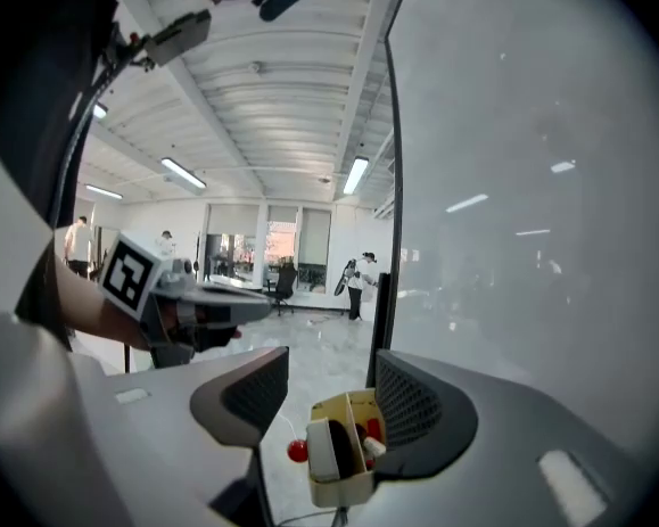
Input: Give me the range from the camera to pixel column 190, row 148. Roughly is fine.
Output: Close to 1.9m.
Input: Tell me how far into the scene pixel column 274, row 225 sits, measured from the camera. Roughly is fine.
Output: About 3.6m from the camera.
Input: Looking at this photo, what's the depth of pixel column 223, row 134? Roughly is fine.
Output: It's 1.7m away.
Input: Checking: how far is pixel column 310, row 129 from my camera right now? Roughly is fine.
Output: 1.8m from the camera.
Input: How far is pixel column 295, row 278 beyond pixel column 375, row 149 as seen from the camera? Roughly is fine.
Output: Pixel column 295, row 278 is 1.6m farther back.
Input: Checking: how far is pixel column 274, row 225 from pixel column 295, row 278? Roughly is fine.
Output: Estimated: 1.2m.
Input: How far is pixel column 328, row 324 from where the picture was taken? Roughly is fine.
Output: Looks like 2.9m.
